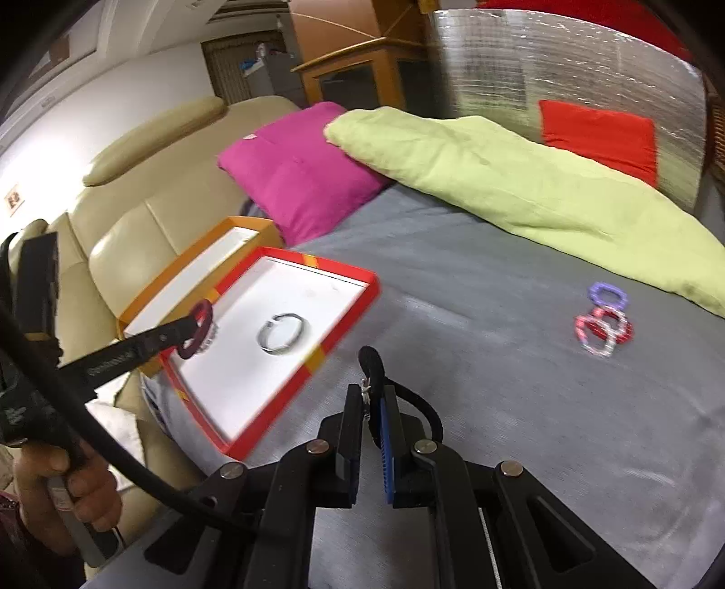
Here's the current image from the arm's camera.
Report the point-to-point distance between the spot at pixel column 341, row 332 and the spot at pixel column 516, row 375. Answer in centimeters. Digits only.

19.1

The spot at pixel column 341, row 332 and the spot at pixel column 500, row 380: which is further from the camera?

spot at pixel column 341, row 332

From this vantage point, how far off is the spot at pixel column 516, row 375, in centimeters? Digits only.

24.0

Estimate the extra distance from the camera to the spot at pixel column 347, row 182 compared with the spot at pixel column 544, row 382. Answer in centimeters. Digits only.

27.9

Work out how far the spot at pixel column 578, row 356 is from the camera's viewpoint. Answer in centimeters. Digits only.

23.1

Report the depth value at the spot at pixel column 328, row 362. Answer in centimeters. Digits only.

29.5

Give the 3D distance separating the spot at pixel column 328, row 362 and the spot at pixel column 347, row 182. Answer in centimeters. Digits only.

38.0

